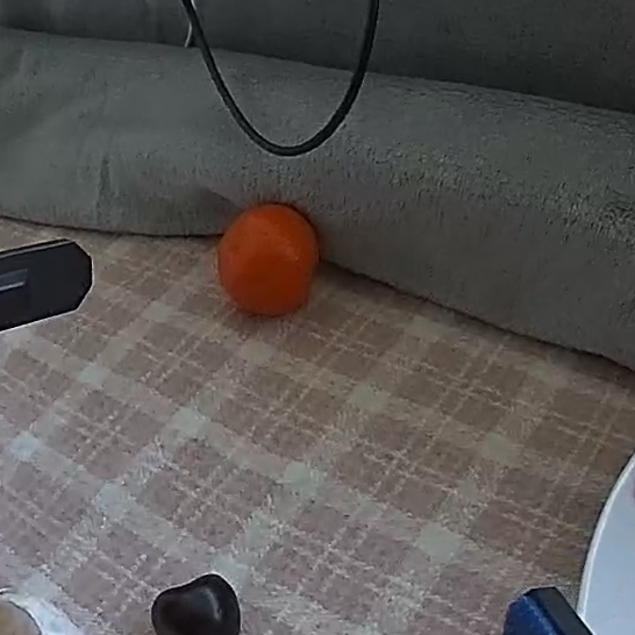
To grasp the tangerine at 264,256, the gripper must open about 3.7 cm.
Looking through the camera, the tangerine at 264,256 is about 25.6 cm away.
